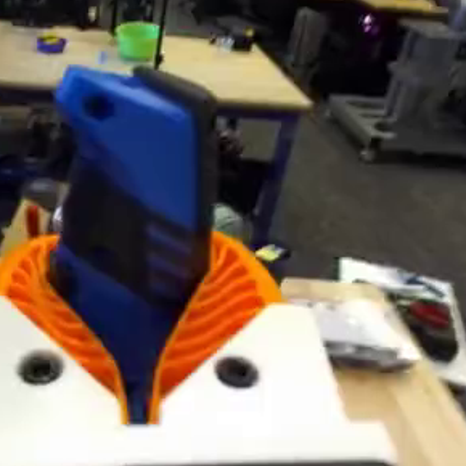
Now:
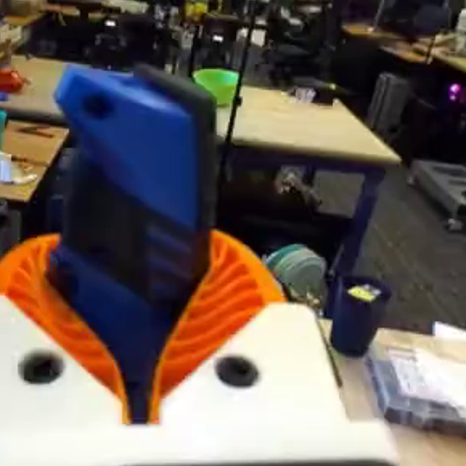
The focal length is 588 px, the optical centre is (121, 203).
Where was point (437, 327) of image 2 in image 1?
[344, 263]
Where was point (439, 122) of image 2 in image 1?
[353, 54]
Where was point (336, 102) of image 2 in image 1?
[255, 47]
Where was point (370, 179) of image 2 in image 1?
[286, 125]
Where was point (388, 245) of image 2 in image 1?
[307, 179]
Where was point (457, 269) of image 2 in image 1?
[369, 197]
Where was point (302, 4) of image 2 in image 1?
out of view
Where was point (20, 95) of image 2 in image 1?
out of view
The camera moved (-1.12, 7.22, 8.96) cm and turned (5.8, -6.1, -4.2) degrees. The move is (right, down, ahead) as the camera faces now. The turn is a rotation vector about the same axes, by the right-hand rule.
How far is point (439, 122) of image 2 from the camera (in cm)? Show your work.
Match in image 1: (353, 54)
Lens distortion: small
With the camera's turn undone = (353, 54) rotated by (-5.8, 6.1, 4.2) degrees = (432, 130)
Parallax in y = 130 - 122 = 8 px, too small to triangulate
Depth ~ 452.0 cm
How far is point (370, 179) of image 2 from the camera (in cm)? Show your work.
Match in image 1: (286, 125)
Lens distortion: small
With the camera's turn undone = (286, 125) rotated by (-5.8, 6.1, 4.2) degrees = (358, 198)
Parallax in y = 198 - 179 = 19 px
Pixels from centre = 198 - 203 = -5 px
Depth = (focal length * move down - pixels from centre * move ahead) / parallax = (588 * 7.22 - (-5) * 8.96) / 19 = (4245.36 - (-44.8)) / 19 = 4290.16 / 19 = 225.8 cm
